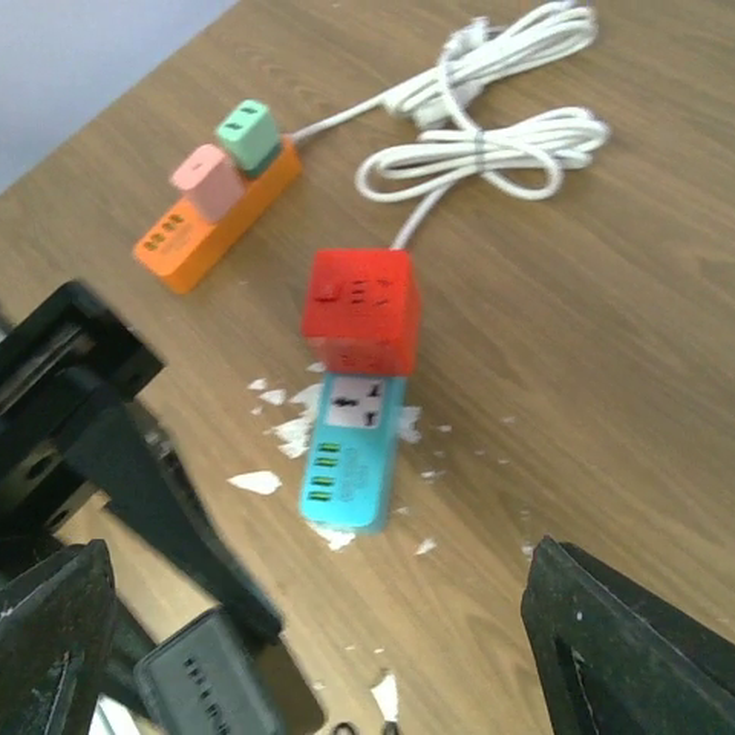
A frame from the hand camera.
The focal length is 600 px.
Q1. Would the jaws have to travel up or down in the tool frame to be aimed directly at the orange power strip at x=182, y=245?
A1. down

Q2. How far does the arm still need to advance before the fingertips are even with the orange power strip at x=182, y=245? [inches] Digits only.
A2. 16.0

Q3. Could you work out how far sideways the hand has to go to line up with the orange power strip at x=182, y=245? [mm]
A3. 110 left

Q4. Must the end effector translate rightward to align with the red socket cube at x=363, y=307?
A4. Yes.

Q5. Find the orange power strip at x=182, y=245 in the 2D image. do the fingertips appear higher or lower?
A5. Lower.

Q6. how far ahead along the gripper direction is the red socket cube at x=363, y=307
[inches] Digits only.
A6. 10.1

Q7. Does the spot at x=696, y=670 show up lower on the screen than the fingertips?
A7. Yes.

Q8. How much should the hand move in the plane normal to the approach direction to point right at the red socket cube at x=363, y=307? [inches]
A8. 1.0 right, then 1.9 down

